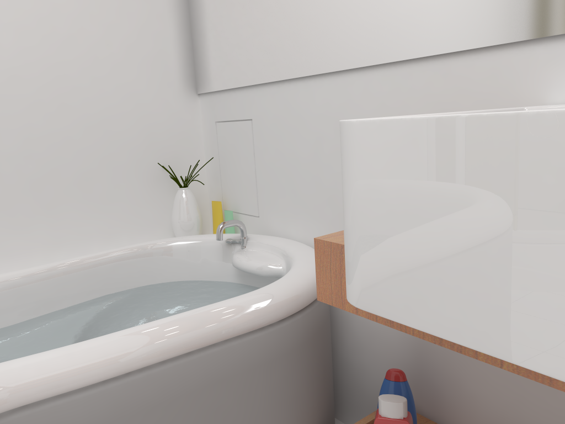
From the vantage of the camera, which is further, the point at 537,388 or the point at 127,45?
the point at 127,45

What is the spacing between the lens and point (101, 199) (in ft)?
5.53

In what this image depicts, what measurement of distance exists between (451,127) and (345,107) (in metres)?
0.87

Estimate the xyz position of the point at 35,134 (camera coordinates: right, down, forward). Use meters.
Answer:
(-0.78, -0.24, 1.54)

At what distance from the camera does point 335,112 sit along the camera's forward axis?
4.31 feet

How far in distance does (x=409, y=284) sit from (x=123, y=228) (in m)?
1.42

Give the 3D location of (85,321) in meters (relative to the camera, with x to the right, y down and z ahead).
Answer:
(-0.52, 0.29, 1.30)

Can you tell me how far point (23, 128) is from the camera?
4.97 feet

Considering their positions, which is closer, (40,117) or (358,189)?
(358,189)

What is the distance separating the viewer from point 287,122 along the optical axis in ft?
4.86

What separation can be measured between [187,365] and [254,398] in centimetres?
19

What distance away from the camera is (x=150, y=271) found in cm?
156

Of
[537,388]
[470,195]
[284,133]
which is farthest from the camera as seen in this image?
[284,133]

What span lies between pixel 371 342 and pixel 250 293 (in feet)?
1.56

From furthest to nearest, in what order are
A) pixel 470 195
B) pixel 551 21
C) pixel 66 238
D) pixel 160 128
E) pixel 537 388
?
pixel 160 128, pixel 66 238, pixel 537 388, pixel 551 21, pixel 470 195

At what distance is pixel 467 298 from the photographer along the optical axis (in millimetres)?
455

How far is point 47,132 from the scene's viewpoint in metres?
1.56

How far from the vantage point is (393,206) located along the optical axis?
0.51 metres

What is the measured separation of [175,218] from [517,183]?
1.49 m

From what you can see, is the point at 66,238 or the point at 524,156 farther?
the point at 66,238

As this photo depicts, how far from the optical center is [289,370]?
107 cm

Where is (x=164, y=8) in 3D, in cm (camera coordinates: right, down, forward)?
(-42, -73, 175)

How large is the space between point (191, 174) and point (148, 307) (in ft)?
2.17
